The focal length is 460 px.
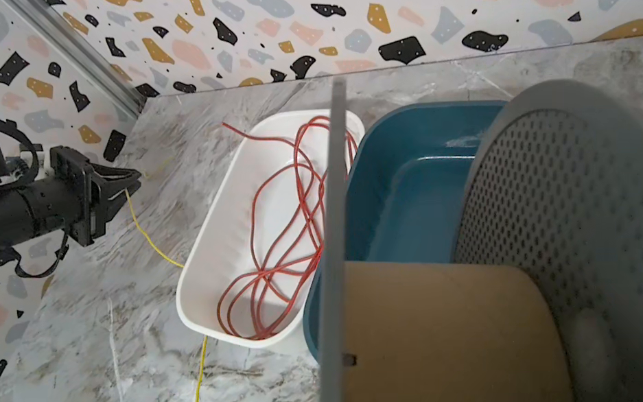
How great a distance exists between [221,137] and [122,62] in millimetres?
264

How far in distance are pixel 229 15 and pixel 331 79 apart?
0.16 m

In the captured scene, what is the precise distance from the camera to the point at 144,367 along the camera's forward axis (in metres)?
0.52

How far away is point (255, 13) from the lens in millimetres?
618

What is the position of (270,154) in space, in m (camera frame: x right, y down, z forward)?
(-0.061, -0.050, 0.556)

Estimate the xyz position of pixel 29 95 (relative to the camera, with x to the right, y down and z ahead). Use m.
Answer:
(-0.458, -0.153, 0.738)

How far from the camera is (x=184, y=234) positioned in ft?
2.00

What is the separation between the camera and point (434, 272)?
0.12 metres

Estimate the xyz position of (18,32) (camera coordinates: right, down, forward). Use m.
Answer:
(-0.463, -0.238, 0.722)

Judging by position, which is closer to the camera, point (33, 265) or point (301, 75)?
point (301, 75)

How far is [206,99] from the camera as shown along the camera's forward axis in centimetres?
74.9

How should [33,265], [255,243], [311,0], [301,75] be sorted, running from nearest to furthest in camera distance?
[255,243] < [311,0] < [301,75] < [33,265]

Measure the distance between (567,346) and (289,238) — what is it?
41.9 centimetres

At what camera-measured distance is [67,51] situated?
0.77m

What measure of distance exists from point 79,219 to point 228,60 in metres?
0.31

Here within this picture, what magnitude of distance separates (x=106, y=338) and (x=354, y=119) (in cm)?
40.4

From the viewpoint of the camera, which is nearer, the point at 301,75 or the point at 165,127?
the point at 301,75

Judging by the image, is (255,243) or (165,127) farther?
(165,127)

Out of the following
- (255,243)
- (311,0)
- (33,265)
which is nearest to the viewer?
(255,243)

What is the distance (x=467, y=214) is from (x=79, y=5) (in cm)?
73.0

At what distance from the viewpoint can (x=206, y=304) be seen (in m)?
0.48

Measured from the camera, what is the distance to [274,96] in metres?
0.67

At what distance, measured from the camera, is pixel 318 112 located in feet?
1.66
